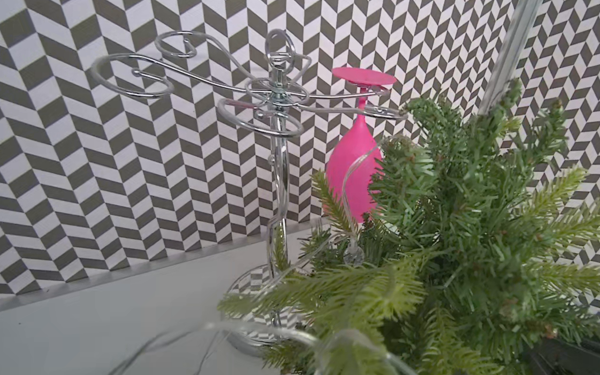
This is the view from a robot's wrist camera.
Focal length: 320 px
Operator: Tell which is farther away: the spot at pixel (56, 62) or the spot at pixel (119, 263).
A: the spot at pixel (56, 62)
B: the spot at pixel (119, 263)
Robot: B
Operator: Tell which is farther away: the spot at pixel (94, 79) or the spot at pixel (175, 233).
A: the spot at pixel (94, 79)
B: the spot at pixel (175, 233)
Robot: B
Operator: distance from camera to the spot at pixel (592, 102)?
A: 72.9 centimetres
B: 48.9 centimetres
Robot: B
Operator: Say the depth of the spot at pixel (47, 183).
A: 78.6 centimetres
B: 47.3 centimetres
C: 130.8 centimetres
Robot: B
Operator: i need the depth for the spot at pixel (142, 203)
A: 16.5 centimetres
B: 53.2 centimetres
C: 29.6 centimetres
Robot: B
Operator: I'd like to know the distance between the spot at pixel (592, 102) and the spot at pixel (94, 79).
A: 155.5 centimetres
B: 37.8 centimetres
C: 76.6 centimetres
Robot: C
Operator: Find the real distance, not the image one, between the spot at pixel (56, 62) and the spot at pixel (175, 233).
A: 19.0 centimetres
B: 39.0 centimetres
C: 27.2 centimetres
D: 13.2 centimetres
Robot: C
